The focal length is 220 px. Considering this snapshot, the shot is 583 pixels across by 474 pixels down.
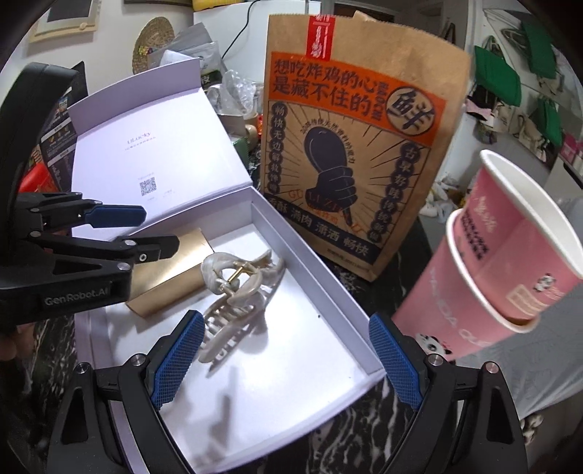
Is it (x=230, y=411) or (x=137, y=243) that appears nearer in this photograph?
(x=137, y=243)

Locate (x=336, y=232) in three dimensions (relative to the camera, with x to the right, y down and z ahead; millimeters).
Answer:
(48, -16, 214)

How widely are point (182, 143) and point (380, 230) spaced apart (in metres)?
0.243

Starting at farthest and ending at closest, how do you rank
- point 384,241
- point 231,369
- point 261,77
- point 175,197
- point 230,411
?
point 261,77
point 175,197
point 384,241
point 231,369
point 230,411

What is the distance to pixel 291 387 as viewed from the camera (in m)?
0.159

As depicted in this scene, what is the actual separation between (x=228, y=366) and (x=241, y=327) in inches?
1.46

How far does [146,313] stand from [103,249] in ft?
0.403

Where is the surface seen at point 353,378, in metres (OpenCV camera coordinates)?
(0.056, 0.110, 0.163)

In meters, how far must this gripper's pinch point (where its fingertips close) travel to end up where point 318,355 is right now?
0.077

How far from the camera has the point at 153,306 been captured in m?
0.185

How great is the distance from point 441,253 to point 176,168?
0.258 meters

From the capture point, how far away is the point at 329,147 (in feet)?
0.545

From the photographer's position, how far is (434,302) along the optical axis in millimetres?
103

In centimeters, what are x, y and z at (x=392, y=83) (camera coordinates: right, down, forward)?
(6.7, -10.5, 10.3)

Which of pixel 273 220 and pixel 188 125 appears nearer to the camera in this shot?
pixel 273 220

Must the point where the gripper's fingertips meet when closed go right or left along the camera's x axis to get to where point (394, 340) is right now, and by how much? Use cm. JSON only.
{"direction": "right", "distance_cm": 4.5}

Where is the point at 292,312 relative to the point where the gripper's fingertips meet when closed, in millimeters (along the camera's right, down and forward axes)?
(3, 22, 74)

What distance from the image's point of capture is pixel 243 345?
181 mm

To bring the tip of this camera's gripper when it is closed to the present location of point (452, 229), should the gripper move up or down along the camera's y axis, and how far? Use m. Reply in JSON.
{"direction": "up", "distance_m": 0.047}

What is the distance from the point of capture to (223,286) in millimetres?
161

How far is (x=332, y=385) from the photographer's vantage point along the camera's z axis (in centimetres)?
16.0

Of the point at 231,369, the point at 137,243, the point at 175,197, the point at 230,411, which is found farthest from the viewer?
the point at 175,197

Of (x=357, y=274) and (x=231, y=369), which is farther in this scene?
(x=357, y=274)

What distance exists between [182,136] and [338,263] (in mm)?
243

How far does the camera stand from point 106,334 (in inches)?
6.53

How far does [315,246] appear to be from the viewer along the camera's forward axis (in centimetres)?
24.3

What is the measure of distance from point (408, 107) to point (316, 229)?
147 mm
